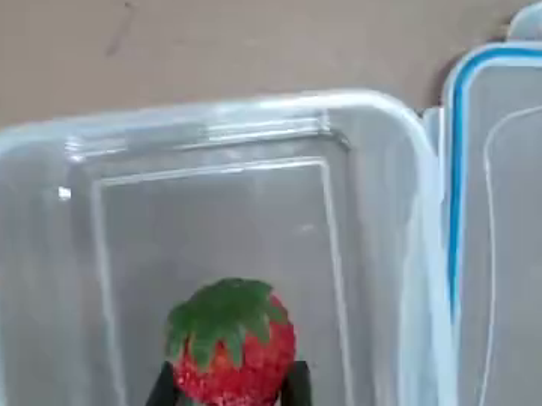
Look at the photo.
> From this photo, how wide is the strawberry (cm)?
~3.3 cm
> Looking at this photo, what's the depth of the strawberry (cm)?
~13.5 cm
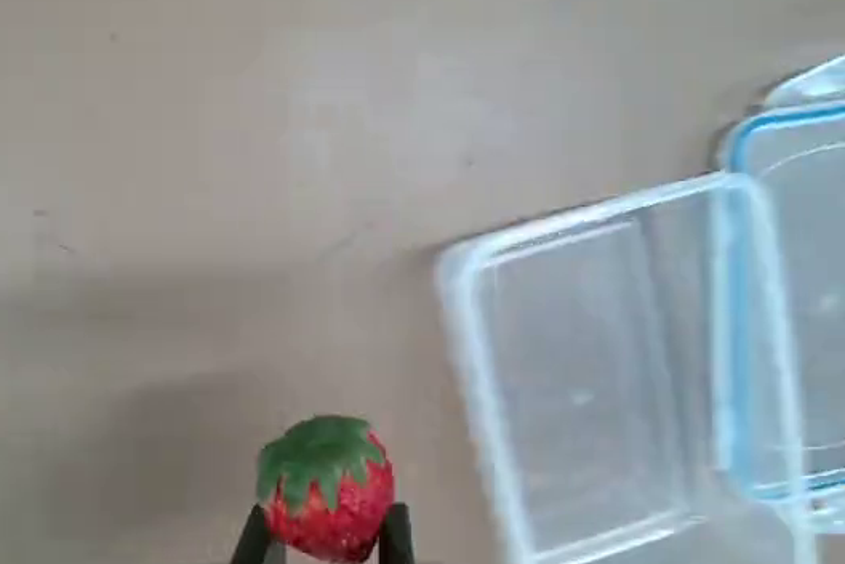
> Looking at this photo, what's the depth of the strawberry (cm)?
~13.6 cm
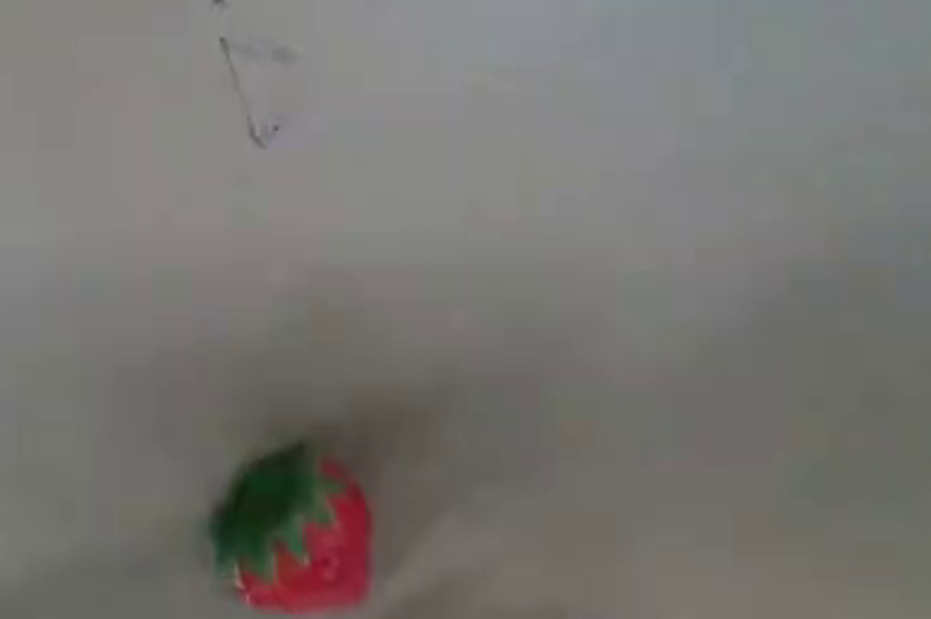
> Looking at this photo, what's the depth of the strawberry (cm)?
~17.9 cm
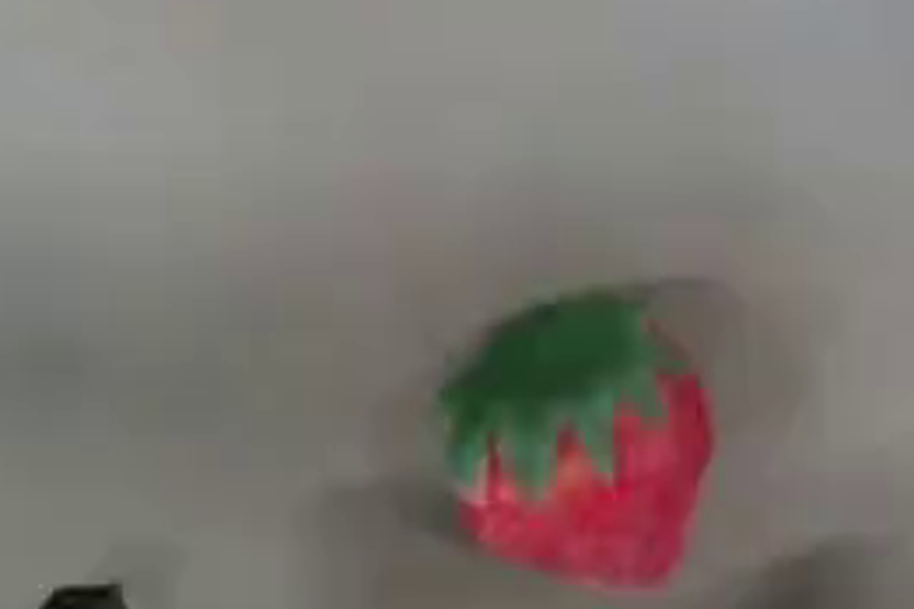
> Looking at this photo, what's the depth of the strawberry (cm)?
~15.2 cm
